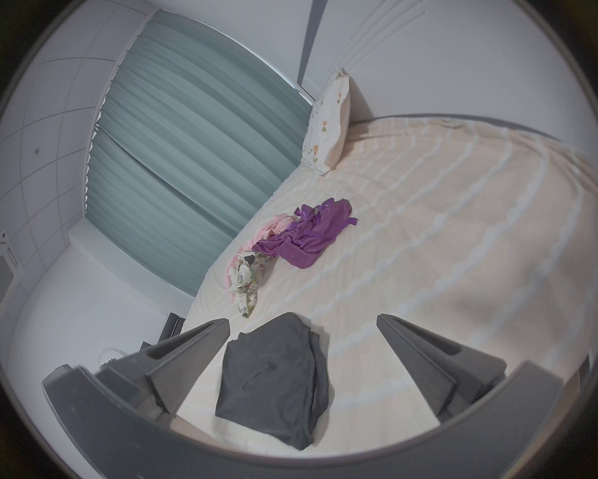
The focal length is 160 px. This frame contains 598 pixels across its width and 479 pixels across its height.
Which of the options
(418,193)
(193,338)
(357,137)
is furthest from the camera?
(357,137)

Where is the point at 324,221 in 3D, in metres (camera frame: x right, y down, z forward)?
(0.060, -0.042, 0.372)

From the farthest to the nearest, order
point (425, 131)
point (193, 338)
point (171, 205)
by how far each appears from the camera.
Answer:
point (171, 205) → point (425, 131) → point (193, 338)

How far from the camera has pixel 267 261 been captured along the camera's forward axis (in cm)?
56.7

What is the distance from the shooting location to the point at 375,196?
337 mm

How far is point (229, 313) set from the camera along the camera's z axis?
0.572 metres

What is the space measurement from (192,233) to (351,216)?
2.090 metres

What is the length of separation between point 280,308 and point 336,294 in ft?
0.534

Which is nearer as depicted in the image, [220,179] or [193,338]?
[193,338]

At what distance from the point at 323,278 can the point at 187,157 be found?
1.808 m

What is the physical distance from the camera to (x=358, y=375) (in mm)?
162

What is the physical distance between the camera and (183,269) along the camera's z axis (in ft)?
7.170

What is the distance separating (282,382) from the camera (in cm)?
20.6

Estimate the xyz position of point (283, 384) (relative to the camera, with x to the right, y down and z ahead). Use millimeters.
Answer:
(-24, 228, 202)

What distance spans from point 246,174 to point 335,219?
4.719 feet

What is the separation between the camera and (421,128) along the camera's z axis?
1.014 ft

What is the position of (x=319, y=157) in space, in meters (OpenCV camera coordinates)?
(0.088, -0.347, 0.636)

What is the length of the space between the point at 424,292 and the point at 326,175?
1.849ft

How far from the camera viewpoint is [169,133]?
3.824 feet

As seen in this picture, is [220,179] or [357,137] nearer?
[357,137]

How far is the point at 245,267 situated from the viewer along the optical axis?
47.2cm

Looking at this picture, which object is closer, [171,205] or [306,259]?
[306,259]

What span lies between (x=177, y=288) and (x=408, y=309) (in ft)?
10.805
